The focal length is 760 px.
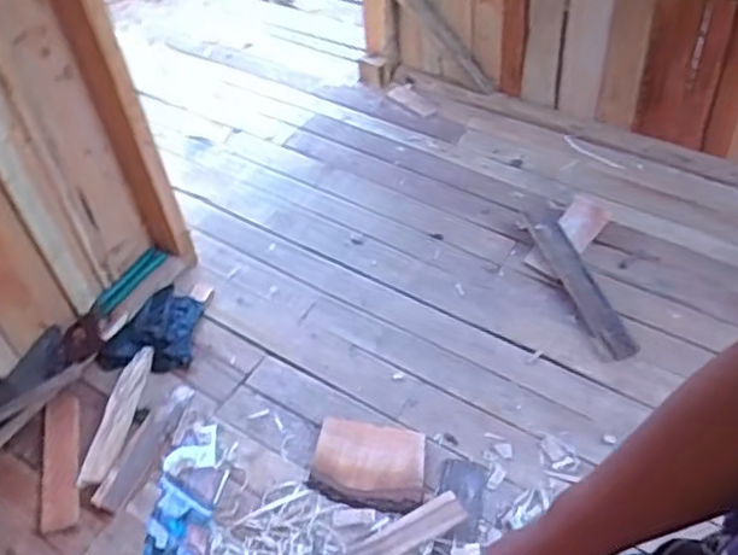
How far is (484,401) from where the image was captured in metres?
1.544

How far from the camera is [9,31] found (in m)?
1.318

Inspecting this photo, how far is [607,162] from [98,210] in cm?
125.8

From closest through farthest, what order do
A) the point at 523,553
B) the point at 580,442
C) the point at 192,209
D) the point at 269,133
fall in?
the point at 523,553, the point at 580,442, the point at 192,209, the point at 269,133

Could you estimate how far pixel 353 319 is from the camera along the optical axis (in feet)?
5.608

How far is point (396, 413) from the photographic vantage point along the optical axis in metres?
1.540

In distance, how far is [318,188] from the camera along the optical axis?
78.83 inches

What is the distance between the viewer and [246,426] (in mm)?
1560

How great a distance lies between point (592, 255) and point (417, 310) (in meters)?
0.431

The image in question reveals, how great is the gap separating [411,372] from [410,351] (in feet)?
0.168

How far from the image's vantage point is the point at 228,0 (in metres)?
2.698

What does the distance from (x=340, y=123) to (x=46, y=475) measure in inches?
46.96

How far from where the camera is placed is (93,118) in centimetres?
153.4

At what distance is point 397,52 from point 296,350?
3.307 feet

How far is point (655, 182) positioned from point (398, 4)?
853mm

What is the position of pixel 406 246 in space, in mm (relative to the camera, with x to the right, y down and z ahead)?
(91, -74, 1830)

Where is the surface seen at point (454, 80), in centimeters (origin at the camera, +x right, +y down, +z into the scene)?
(24.3, -56.3, 217.9)

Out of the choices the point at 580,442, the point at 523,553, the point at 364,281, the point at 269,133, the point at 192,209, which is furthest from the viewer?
the point at 269,133

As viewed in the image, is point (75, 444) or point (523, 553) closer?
point (523, 553)

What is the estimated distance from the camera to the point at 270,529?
140.2cm

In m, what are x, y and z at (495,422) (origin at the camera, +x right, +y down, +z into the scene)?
(0.249, 0.287, 1.508)

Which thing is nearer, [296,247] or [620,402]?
[620,402]

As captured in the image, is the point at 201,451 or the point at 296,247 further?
the point at 296,247
